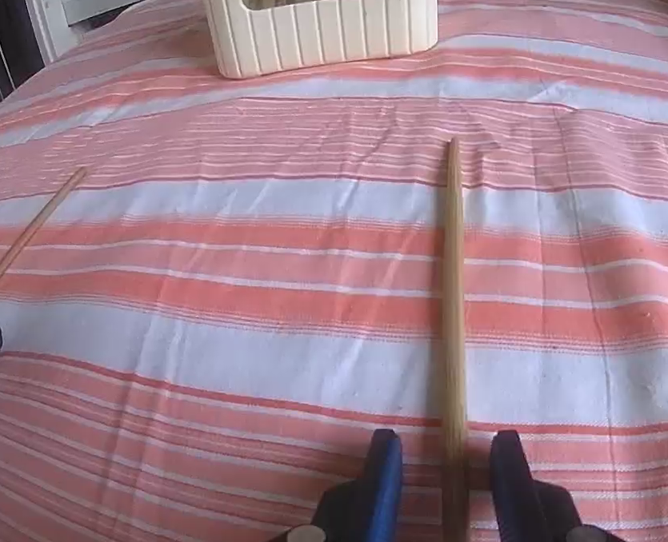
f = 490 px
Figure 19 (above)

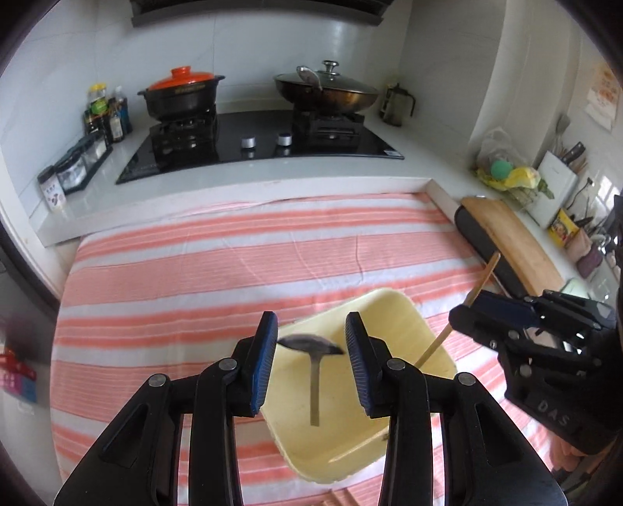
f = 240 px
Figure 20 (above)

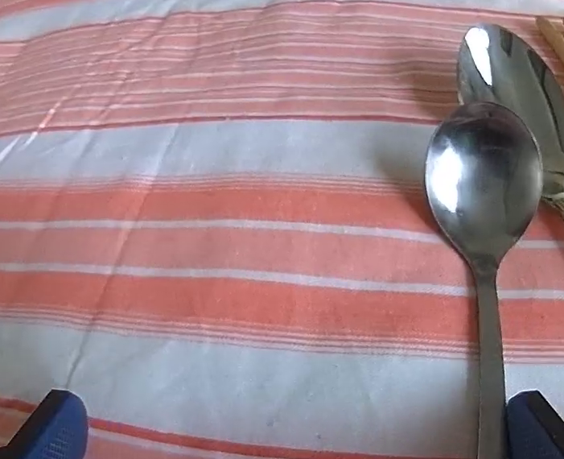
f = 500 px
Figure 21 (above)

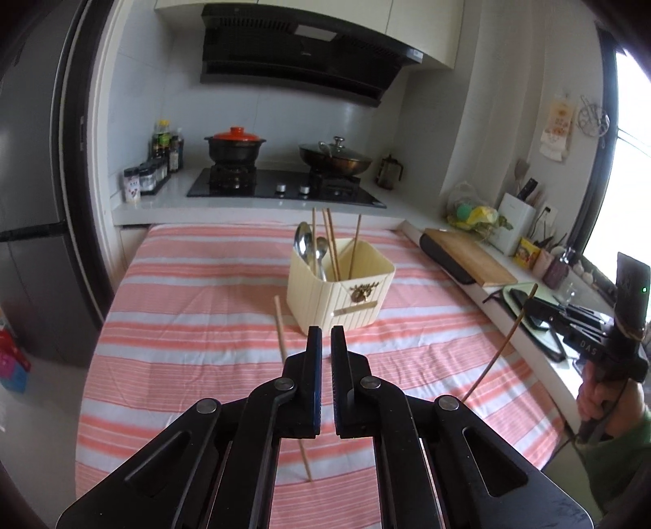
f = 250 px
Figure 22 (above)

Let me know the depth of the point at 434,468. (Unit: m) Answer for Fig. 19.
0.118 m
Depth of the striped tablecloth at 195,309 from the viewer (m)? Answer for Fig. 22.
0.417 m
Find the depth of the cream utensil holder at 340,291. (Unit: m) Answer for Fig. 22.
0.383 m
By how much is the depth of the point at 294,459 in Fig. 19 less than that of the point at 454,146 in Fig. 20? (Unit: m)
0.544 m
